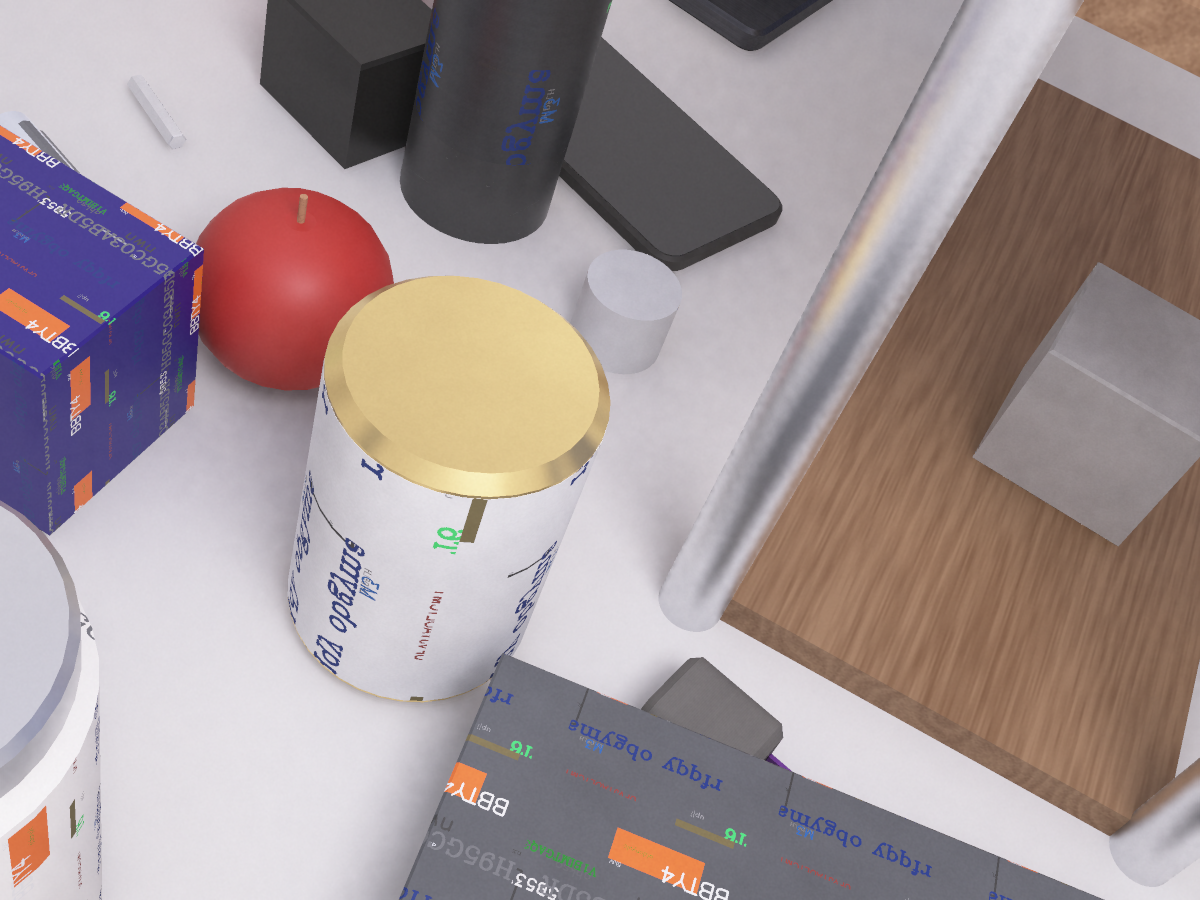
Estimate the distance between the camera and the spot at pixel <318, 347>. approximately 45.8 cm
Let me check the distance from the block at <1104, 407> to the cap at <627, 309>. approximately 16.6 cm
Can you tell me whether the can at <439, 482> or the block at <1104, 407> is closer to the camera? the can
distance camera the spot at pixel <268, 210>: approximately 45.8 cm
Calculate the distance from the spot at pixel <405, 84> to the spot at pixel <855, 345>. approximately 25.7 cm
